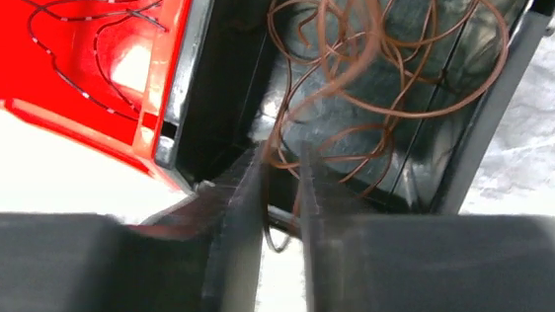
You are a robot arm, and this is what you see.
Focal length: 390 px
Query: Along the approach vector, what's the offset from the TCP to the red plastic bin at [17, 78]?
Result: Around 66 mm.
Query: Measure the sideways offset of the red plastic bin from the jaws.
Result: Left 154 mm.
